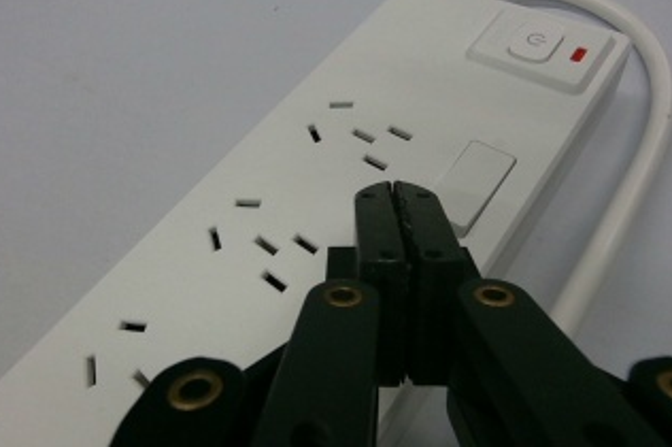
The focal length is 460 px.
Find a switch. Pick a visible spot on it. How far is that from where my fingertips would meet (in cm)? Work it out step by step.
Where the fingertips would meet: at (388, 226), depth ≈ 11.2 cm
Switch: at (471, 181), depth ≈ 12.3 cm
Forward = object depth - fingertip depth = 12.3 - 11.2 = 1.1 cm
Right of the fingertips ≈ 2.3 cm
Down from the fingertips ≈ -1.1 cm
Total distance = √(forward² + right² + down²) = √(1.1² + 2.3² + (-1.1)²) = 2.8 cm
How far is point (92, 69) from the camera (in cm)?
22.5
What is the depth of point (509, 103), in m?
0.136
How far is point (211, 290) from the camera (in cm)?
11.9
